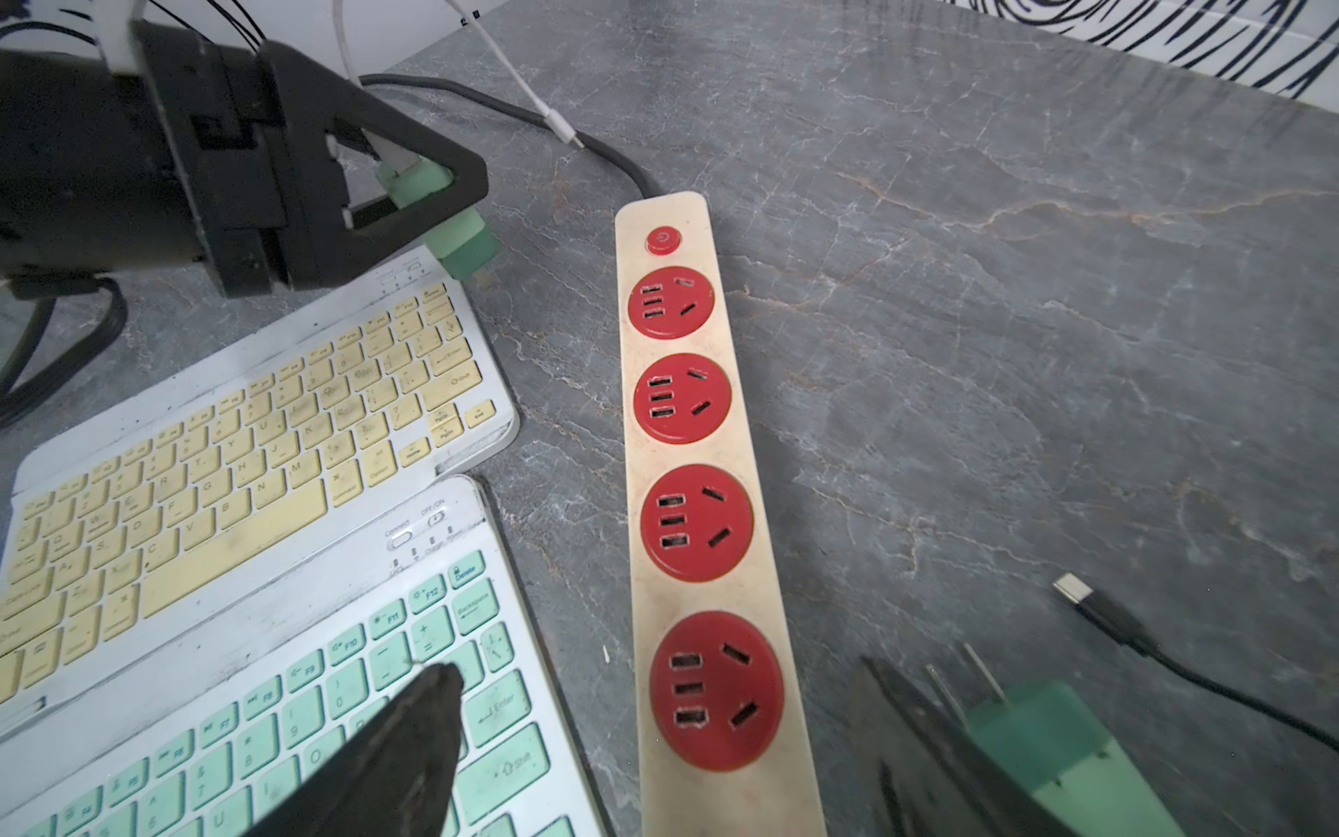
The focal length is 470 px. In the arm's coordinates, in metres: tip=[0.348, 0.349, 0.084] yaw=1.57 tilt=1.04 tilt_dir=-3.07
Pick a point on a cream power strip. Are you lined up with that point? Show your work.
Cream power strip: pixel (687, 471)
Spot straight below the gripper: (675, 698)
Gap right in the image: about 0.006 m
Gap up in the image: about 0.063 m
Image right, in the arm's axes = (cos(yaw), sin(yaw)) = (cos(1.57), sin(1.57)) = (0.001, 1.000)
Image up, in the arm's axes = (-sin(yaw), cos(yaw)) = (-1.000, 0.001)
Move = gap right * image right + gap up * image up = 0.006 * (0.001, 1.000) + 0.063 * (-1.000, 0.001) = (-0.063, 0.006) m
New position = tip + move = (0.348, 0.349) + (-0.063, 0.006) = (0.285, 0.355) m
Distance to move = sqrt((-0.063)^2 + 0.006^2) = 0.063 m
Lined up (within 0.02 m)? 0.063 >= 0.02, so no
